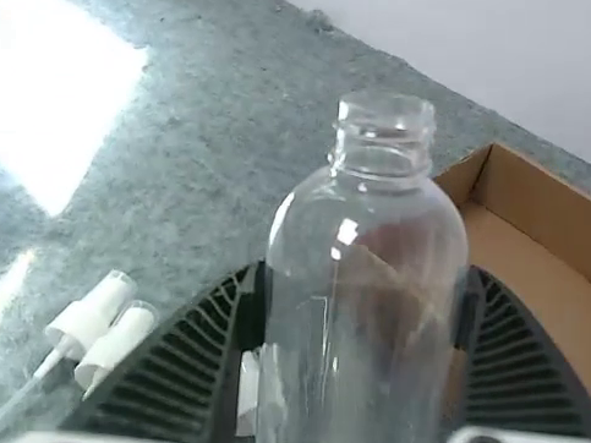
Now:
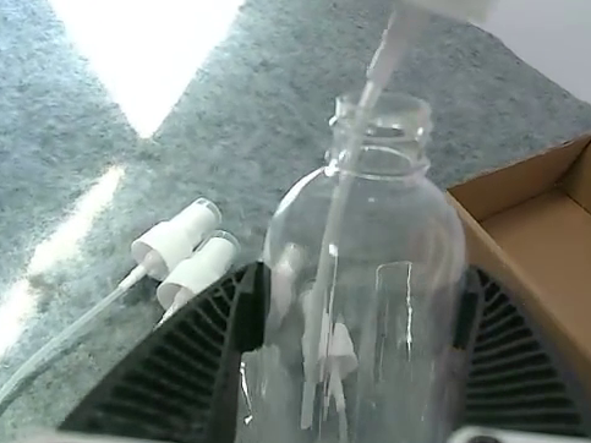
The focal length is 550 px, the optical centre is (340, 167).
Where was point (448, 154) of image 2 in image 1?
hidden
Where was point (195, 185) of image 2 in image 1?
[109, 256]
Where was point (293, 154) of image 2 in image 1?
[208, 209]
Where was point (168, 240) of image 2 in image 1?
[82, 319]
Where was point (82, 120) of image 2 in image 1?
out of view
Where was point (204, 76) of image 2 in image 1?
[112, 142]
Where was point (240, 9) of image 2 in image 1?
[143, 69]
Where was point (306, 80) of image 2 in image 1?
[216, 131]
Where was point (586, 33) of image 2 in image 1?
[481, 45]
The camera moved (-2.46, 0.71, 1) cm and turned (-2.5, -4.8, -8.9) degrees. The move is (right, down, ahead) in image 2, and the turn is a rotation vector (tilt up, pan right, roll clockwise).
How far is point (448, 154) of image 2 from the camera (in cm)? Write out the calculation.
Same point in image 1: hidden, so can't triangulate
Depth by eye ≈ 36.2 cm
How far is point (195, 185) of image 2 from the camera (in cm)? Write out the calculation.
Same point in image 1: (109, 256)
Lens distortion: small
Corrected for the turn = (109, 256) rotated by (2.5, 4.8, 8.9) degrees = (154, 197)
Shift in x = 154 − 195 = -41 px
Pixels from centre = 154 − 340 = -186 px
Depth = (focal length × move right − pixels from centre × move ahead) ÷ shift = (550 × (-2.46) − (-186) × 1) ÷ (-41) = (-1353 − (-186)) ÷ (-41) = -1167 ÷ (-41) = 28.5 cm
